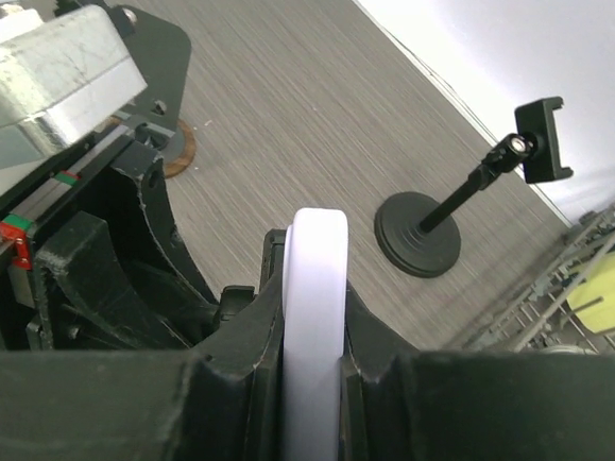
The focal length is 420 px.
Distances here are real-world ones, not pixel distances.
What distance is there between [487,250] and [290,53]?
378 millimetres

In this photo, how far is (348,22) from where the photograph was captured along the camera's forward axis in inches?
26.06

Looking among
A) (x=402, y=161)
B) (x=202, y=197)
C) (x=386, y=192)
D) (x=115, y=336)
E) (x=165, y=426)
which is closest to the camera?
(x=165, y=426)

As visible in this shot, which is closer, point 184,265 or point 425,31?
point 184,265

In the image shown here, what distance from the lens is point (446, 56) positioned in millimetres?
671

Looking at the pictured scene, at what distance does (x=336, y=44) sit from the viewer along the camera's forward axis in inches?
24.72

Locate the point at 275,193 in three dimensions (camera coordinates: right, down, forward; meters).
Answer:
(-0.035, -0.041, 0.468)

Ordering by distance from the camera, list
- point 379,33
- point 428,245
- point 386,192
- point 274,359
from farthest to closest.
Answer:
point 379,33 > point 386,192 > point 428,245 > point 274,359

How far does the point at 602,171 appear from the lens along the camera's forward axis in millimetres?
574

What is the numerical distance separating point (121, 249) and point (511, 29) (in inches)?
24.31

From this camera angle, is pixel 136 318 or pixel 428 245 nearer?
pixel 136 318

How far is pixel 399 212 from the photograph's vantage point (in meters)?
0.488

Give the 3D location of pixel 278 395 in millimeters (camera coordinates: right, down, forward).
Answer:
(-6, 35, 89)

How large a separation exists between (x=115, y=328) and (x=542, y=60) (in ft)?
2.089

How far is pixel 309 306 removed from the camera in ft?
0.298

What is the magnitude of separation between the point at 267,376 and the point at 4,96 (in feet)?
0.262

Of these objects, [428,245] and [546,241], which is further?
[546,241]

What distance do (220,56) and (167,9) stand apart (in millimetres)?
100

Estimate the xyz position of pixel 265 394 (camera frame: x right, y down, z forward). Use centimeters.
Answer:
(-0.7, 2.6, 6.6)

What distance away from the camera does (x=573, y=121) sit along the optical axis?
0.573 metres

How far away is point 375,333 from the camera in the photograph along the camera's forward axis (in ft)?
0.291

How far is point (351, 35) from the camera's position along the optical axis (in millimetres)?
649

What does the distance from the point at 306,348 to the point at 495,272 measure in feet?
1.587
